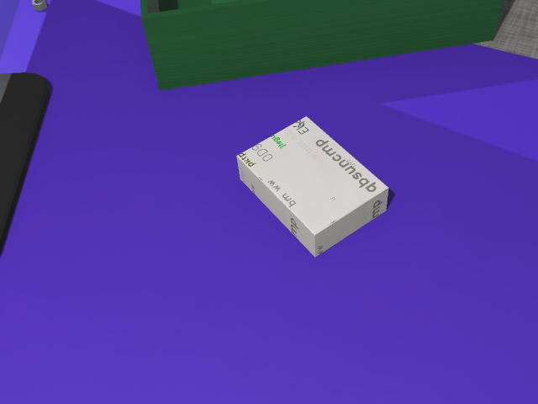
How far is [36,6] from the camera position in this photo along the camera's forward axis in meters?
0.672

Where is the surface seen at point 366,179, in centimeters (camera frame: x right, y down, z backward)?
(6.9, -1.6, -47.0)

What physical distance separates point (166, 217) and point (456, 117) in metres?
0.245

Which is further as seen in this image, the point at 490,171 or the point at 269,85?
the point at 269,85

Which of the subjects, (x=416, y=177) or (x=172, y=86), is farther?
(x=172, y=86)

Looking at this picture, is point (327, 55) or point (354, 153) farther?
point (327, 55)

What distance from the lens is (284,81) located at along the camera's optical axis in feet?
1.914

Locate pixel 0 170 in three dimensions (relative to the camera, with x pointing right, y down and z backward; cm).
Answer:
(-21.0, -2.5, -52.5)

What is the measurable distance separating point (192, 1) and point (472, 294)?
15.77 inches

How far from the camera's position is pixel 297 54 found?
0.578 metres

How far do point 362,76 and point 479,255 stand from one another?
0.201m

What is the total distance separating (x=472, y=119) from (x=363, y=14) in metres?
0.124

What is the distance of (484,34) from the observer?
1.942 ft

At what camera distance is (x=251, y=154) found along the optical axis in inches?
19.42

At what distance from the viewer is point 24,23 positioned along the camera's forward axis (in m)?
0.663

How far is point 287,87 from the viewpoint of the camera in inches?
22.74

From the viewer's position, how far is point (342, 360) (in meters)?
0.416
